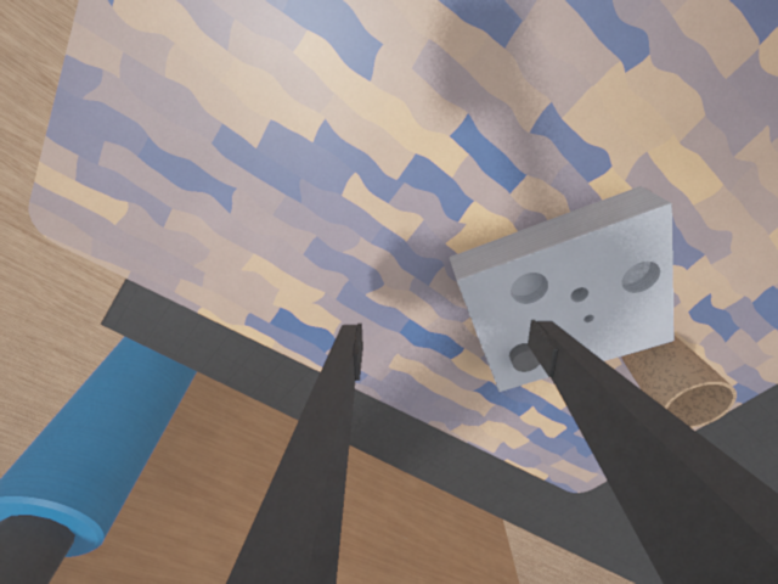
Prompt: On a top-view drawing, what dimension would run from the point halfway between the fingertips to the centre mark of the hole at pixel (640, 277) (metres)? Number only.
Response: 0.095

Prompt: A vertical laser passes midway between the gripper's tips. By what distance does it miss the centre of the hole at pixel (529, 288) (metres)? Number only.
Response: 0.043

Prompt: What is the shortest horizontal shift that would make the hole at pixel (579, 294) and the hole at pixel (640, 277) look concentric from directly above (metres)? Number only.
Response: 0.028

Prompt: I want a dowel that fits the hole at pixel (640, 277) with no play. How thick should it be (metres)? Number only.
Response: 0.017

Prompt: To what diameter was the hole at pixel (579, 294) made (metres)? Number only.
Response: 0.009

